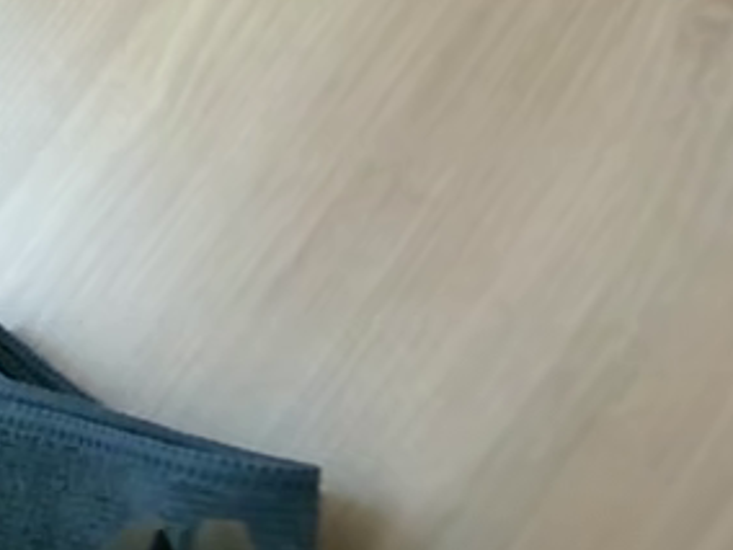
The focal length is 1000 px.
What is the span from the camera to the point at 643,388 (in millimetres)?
191

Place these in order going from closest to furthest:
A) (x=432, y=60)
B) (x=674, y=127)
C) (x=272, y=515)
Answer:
(x=272, y=515)
(x=674, y=127)
(x=432, y=60)

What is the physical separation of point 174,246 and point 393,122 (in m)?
0.060

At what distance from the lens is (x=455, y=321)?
20.9cm

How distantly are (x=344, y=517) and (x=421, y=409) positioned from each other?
2.7 centimetres

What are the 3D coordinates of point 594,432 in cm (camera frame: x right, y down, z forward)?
(4.3, 3.0, 19.1)

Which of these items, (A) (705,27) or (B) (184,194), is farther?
(B) (184,194)

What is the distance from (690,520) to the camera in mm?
180

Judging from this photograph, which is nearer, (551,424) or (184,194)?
(551,424)

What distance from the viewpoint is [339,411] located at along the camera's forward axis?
21.0 cm

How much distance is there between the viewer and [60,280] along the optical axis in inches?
9.83

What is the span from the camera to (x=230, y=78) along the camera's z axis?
25.5 centimetres

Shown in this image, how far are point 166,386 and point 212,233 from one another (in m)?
0.038

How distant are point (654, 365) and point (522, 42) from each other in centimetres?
8.1

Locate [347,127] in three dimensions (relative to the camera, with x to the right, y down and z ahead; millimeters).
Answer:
(-5, -34, 236)

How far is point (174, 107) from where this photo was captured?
0.845 ft

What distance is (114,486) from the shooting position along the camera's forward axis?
0.185 meters

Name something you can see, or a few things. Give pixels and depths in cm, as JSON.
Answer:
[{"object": "table", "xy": [494, 127], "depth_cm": 22.3}]
